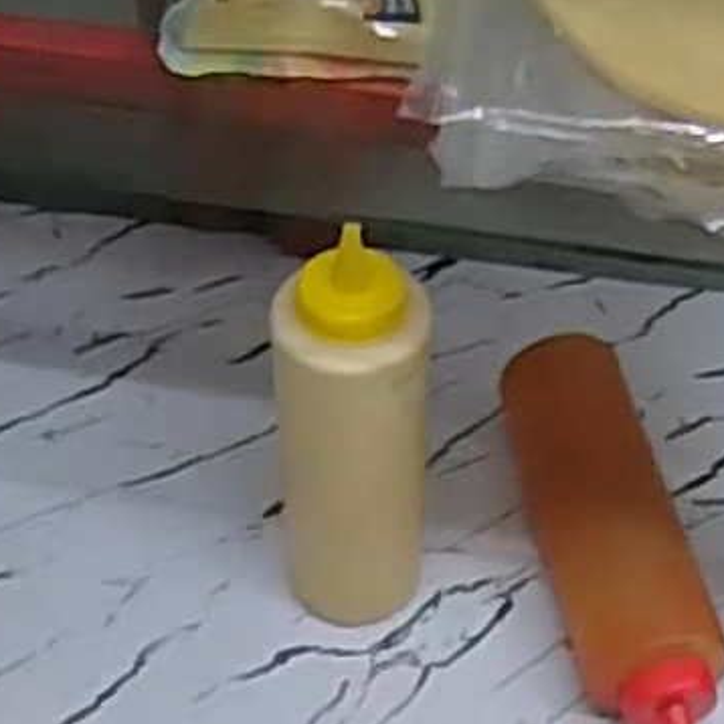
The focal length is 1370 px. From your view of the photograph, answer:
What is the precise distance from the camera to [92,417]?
0.683 metres

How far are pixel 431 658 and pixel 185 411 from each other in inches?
7.23

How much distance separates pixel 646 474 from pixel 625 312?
0.149 metres

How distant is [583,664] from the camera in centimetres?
57.5

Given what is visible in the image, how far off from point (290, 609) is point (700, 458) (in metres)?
0.216

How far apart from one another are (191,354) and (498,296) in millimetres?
167

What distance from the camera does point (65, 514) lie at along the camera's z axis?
644 millimetres

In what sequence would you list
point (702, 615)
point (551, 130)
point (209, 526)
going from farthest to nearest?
point (209, 526)
point (702, 615)
point (551, 130)

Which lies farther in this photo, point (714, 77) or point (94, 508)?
point (94, 508)

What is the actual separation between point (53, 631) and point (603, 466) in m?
0.255

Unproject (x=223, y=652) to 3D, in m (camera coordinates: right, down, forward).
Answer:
(-0.061, 0.127, 0.596)

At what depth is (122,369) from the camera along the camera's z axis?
0.707m

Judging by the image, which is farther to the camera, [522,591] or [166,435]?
[166,435]

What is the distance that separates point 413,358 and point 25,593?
23.5 cm

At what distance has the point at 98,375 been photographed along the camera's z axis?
2.310 feet

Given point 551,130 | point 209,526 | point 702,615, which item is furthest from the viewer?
point 209,526

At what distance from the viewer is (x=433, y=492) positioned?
654 millimetres

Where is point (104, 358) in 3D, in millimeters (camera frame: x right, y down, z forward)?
(-134, -1, 712)

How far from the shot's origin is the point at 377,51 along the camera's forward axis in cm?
42.7

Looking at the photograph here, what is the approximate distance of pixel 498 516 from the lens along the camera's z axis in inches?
25.34

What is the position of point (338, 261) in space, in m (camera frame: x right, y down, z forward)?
(-0.008, -0.035, 0.477)

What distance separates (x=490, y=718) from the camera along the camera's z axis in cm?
57.1
